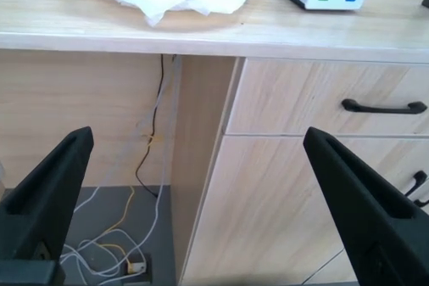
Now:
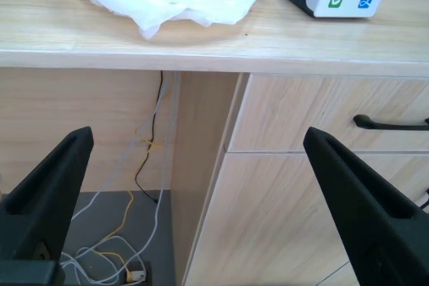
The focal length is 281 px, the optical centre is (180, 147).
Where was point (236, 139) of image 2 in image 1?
[233, 121]
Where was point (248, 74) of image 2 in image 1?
[244, 58]
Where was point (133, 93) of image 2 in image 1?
[135, 88]
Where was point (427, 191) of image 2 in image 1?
[414, 176]
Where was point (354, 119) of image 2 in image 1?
[343, 103]
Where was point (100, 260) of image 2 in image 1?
[101, 252]
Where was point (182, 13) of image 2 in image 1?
[184, 2]
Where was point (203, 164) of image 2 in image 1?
[202, 150]
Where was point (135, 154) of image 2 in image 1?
[136, 149]
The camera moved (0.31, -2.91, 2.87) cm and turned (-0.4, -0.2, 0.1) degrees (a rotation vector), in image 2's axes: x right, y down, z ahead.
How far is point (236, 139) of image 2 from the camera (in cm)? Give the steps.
Match in image 1: (233, 121)
Lens distortion: small
Without the rotation = (233, 121) rotated by (0.4, 0.2, -0.1) degrees = (234, 119)
Shift in y = 119 - 139 = -20 px
Pixels from centre = 119 - 147 = -28 px
Depth = (focal length * move down - pixels from centre * move ahead) / shift = (281 * (-2.91) - (-28) * 2.87) / (-20) = (-817.71 - (-80.36)) / (-20) = -737.35 / (-20) = 36.9 cm
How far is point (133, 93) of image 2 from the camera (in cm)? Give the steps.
Match in image 1: (135, 88)
Lens distortion: small
Without the rotation = (135, 88) rotated by (0.4, 0.2, -0.1) degrees = (136, 86)
Shift in y = 86 - 93 = -7 px, too small to triangulate
Depth ~ 92.1 cm
